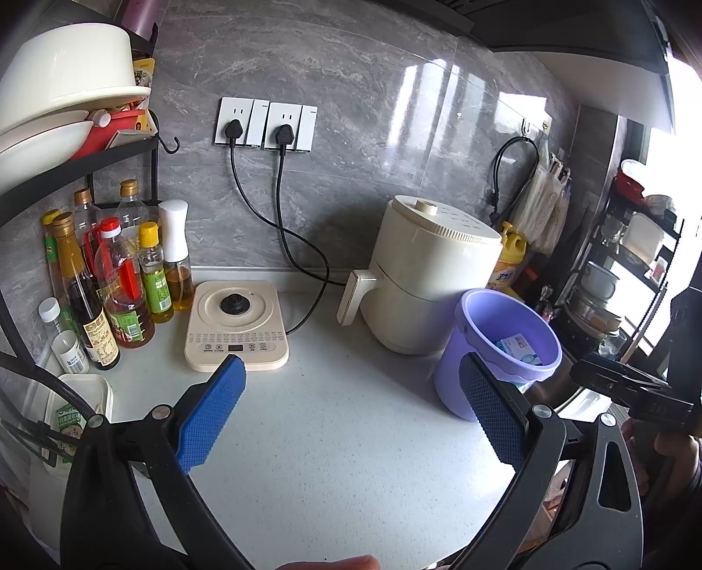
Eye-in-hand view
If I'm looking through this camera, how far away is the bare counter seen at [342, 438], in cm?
Roughly 32.6 centimetres.
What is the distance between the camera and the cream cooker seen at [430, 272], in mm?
Maybe 400 millimetres.
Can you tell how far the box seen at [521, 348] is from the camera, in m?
Depth: 0.374 metres.
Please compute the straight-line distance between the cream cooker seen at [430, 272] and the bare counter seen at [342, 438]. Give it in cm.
27.5 centimetres
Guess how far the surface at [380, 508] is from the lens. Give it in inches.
Maybe 9.5 inches.
